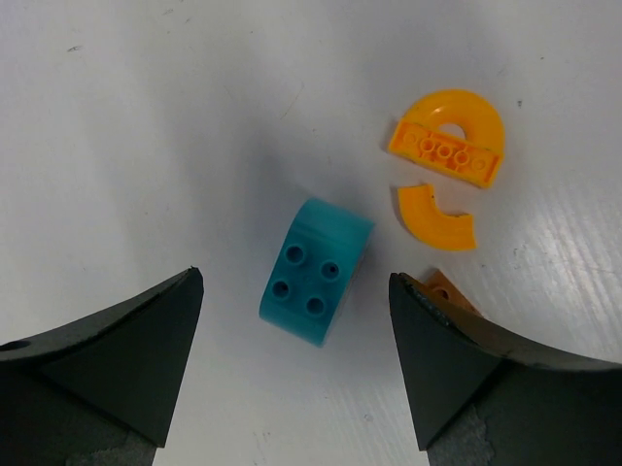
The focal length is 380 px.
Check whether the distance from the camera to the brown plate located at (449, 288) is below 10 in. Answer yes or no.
Yes.
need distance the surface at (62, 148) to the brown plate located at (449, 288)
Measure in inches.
9.3
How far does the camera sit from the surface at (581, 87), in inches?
6.4
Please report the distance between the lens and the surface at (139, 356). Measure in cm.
9.7
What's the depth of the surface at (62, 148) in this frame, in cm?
22.9
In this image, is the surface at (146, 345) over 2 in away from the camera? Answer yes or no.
Yes.
